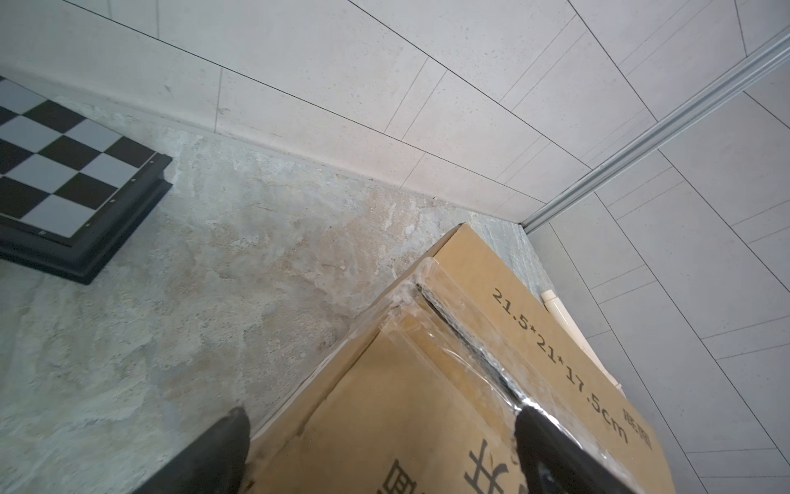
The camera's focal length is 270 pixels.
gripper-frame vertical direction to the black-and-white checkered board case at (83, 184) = up
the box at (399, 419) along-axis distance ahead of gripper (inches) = 0.3
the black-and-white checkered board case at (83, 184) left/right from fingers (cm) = 24.1 to the left
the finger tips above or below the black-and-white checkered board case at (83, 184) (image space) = below
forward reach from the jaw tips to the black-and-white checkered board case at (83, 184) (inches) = 6.7
